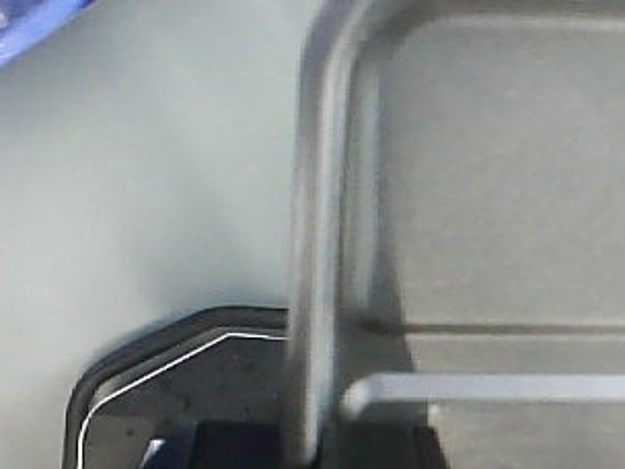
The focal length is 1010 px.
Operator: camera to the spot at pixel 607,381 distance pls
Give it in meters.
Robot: 0.13
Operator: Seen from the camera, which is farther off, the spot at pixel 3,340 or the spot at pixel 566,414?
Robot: spot at pixel 3,340
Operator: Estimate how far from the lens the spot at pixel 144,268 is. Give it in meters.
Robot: 0.95
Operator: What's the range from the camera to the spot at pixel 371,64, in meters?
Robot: 0.13
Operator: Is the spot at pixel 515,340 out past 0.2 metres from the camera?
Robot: no
